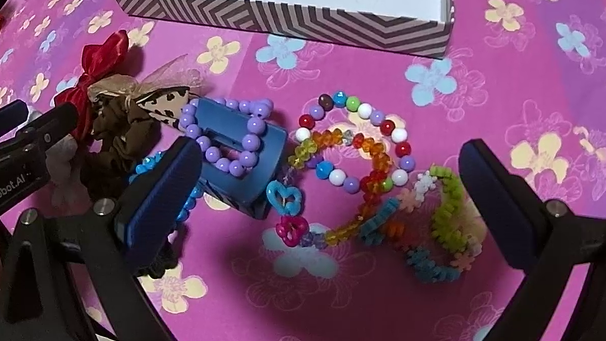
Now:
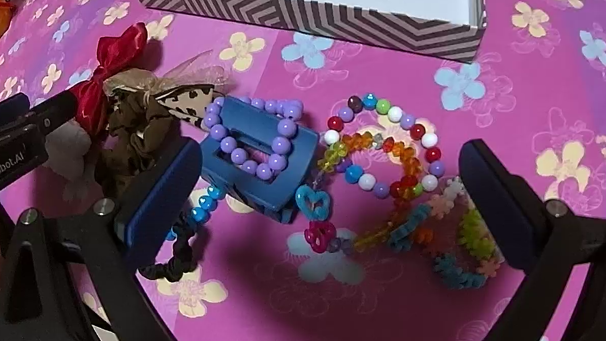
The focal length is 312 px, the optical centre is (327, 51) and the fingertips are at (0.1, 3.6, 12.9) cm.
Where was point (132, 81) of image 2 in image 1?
[114, 86]
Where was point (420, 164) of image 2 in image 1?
[390, 159]
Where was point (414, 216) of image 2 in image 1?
[383, 209]
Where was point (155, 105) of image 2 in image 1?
[136, 109]
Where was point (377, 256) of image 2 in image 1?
[350, 250]
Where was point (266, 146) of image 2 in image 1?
[239, 144]
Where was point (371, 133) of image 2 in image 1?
[340, 130]
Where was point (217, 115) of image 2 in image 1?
[192, 115]
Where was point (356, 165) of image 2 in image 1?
[327, 161]
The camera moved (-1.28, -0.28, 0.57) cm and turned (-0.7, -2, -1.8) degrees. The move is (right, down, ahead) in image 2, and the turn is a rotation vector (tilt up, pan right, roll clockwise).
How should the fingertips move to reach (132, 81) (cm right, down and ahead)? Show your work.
In image 1: (114, 86)
Lens distortion: too large to triangulate
Depth by eye ≈ 20.5 cm
Right of the camera ≈ -15.0 cm
Down from the camera ≈ 2.3 cm
Offset = (right, down, depth) − fingertips = (-15.0, 2.3, 20.5) − (0.1, 3.6, 12.9) = (-15.1, -1.3, 7.6) cm
Would the fingertips close on that exact spot? no
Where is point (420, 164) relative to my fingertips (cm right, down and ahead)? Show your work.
In image 1: (390, 159)
Lens distortion: too large to triangulate
Depth by eye ≈ 16.1 cm
Right of the camera ≈ 5.2 cm
Down from the camera ≈ 6.4 cm
Offset = (right, down, depth) − fingertips = (5.2, 6.4, 16.1) − (0.1, 3.6, 12.9) = (5.1, 2.8, 3.2) cm
Would the fingertips close on that exact spot? no
